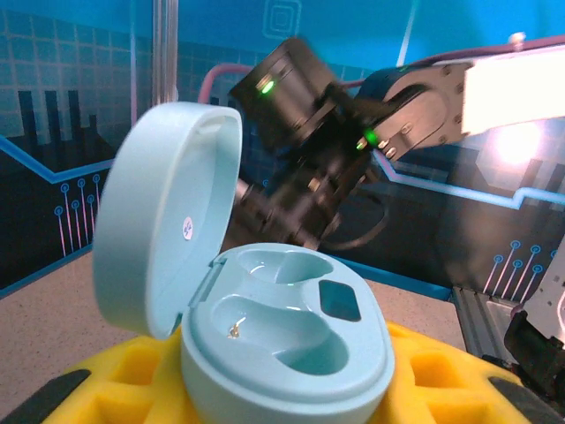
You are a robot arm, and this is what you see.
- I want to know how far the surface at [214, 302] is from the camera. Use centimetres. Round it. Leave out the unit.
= 7
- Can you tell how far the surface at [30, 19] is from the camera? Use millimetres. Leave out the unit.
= 500
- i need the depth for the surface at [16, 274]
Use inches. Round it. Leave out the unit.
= 23
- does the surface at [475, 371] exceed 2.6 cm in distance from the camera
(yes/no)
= yes
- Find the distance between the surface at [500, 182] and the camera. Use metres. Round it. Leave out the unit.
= 0.65
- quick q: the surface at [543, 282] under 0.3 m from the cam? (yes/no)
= no
